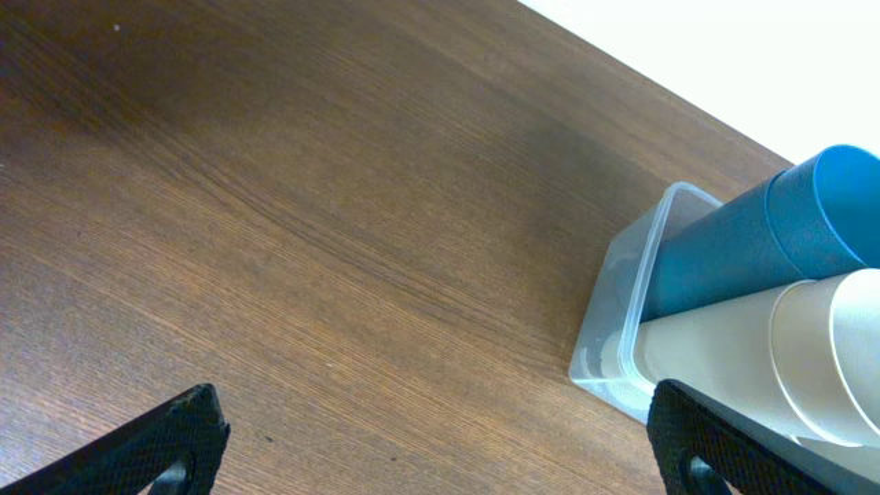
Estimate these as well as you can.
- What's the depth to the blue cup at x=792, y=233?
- 266 mm
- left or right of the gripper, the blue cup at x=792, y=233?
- right
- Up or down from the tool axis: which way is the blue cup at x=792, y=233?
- down
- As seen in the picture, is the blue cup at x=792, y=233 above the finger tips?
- yes
